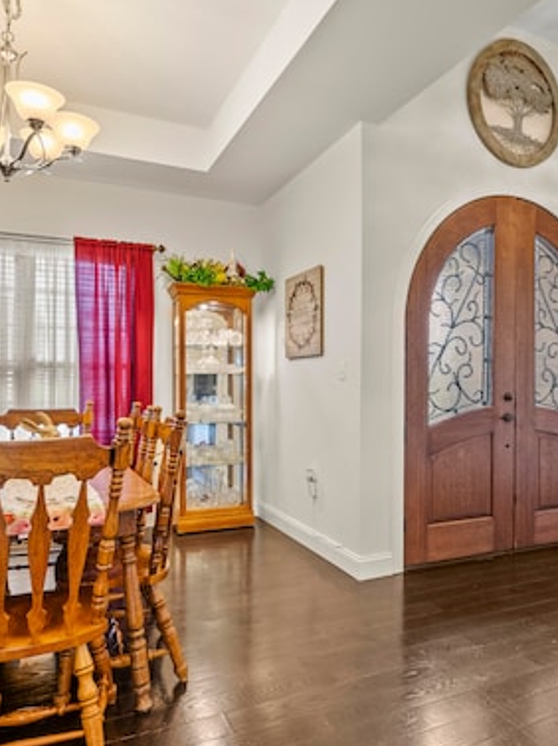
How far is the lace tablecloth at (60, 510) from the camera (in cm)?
191.2
